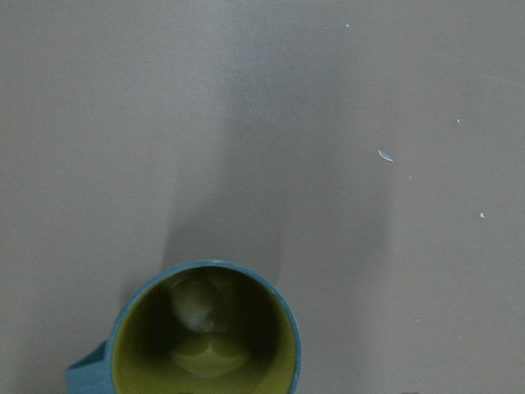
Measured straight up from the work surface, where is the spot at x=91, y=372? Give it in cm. 8.1 cm
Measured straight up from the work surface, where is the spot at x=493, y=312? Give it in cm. 0.0 cm
